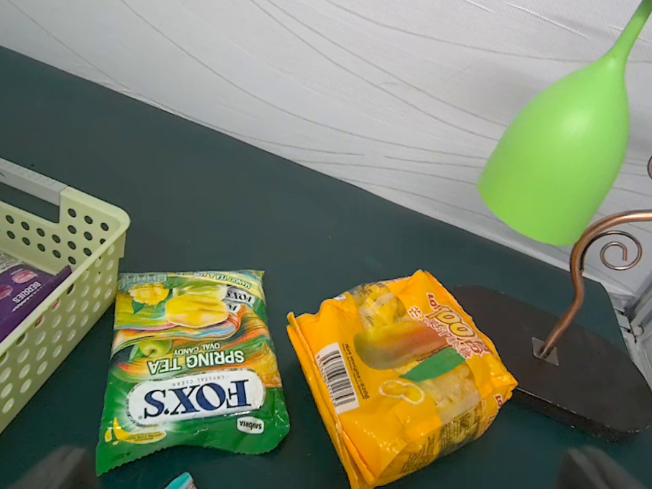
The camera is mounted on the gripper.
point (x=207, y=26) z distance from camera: 62 centimeters
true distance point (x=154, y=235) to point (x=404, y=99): 34 centimeters
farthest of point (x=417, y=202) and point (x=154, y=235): point (x=417, y=202)
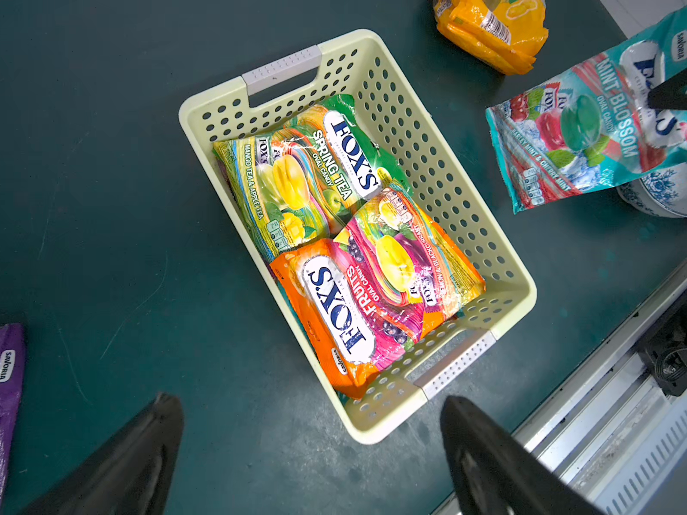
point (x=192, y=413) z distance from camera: 26 centimeters
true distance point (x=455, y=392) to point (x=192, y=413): 27 centimeters
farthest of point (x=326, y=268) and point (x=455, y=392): point (x=455, y=392)
